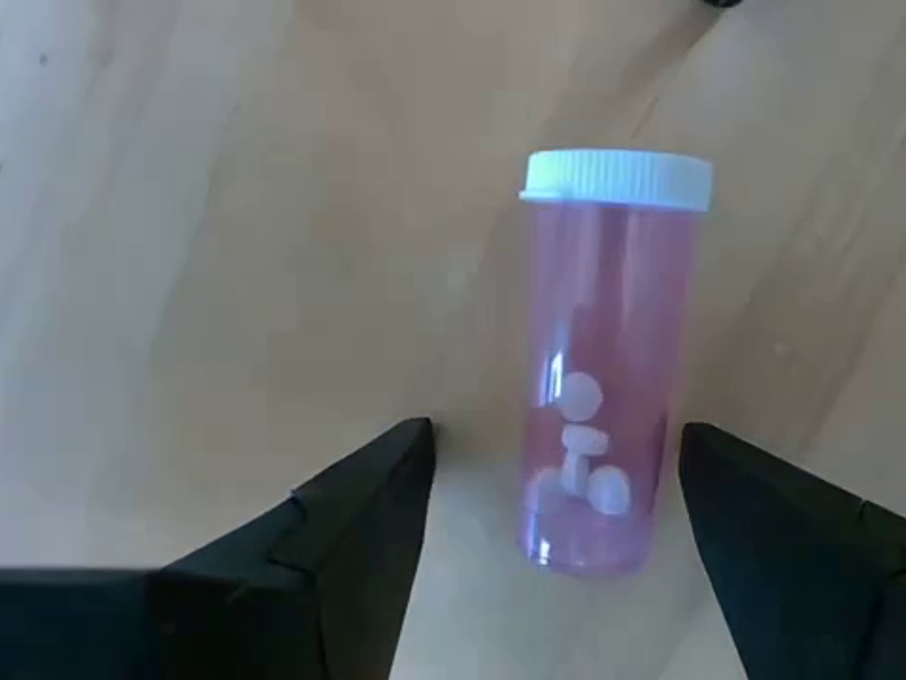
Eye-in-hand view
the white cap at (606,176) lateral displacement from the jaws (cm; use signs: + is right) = +0.4
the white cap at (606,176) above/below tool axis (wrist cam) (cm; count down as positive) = -4.8
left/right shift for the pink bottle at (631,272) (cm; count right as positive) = +1.0
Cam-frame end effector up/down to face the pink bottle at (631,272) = up
